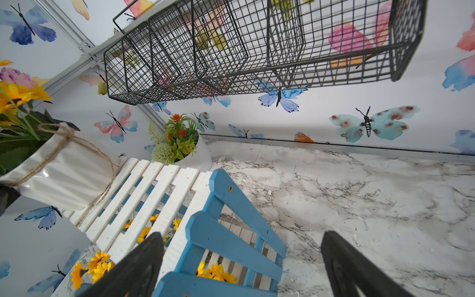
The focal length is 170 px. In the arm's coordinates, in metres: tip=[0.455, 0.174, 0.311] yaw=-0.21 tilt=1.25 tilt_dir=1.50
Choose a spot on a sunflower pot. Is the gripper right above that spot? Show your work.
Sunflower pot: pixel (75, 177)
Spot straight below the gripper: (302, 294)
Offset right in the picture ~ -0.212 m
Offset up in the picture ~ 0.084 m
Picture right, in the arm's axes = (cos(yaw), sin(yaw)) = (cos(-0.21), sin(-0.21)) = (0.978, -0.208)
Picture up, in the arm's axes = (-sin(yaw), cos(yaw)) = (0.208, 0.978)
Move = offset right * picture right + offset up * picture up = -0.212 * (0.978, -0.208) + 0.084 * (0.208, 0.978) = (-0.190, 0.126) m
Target = tip + move = (0.455, 0.174) + (-0.190, 0.126) = (0.265, 0.300) m
Distance to move = sqrt((-0.190)**2 + 0.126**2) = 0.228 m
Lined up (within 0.02 m)? 0.228 >= 0.02, so no
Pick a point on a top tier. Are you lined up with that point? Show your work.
Top tier: pixel (210, 47)
Spot straight below the gripper: (302, 294)
Offset right in the picture ~ -0.078 m
Offset up in the picture ~ 0.407 m
Picture right, in the arm's axes = (cos(yaw), sin(yaw)) = (cos(-0.21), sin(-0.21)) = (0.978, -0.208)
Picture up, in the arm's axes = (-sin(yaw), cos(yaw)) = (0.208, 0.978)
Move = offset right * picture right + offset up * picture up = -0.078 * (0.978, -0.208) + 0.407 * (0.208, 0.978) = (0.008, 0.414) m
Target = tip + move = (0.455, 0.174) + (0.008, 0.414) = (0.463, 0.588) m
Distance to move = sqrt(0.008**2 + 0.414**2) = 0.414 m
Lined up (within 0.02 m)? 0.414 >= 0.02, so no
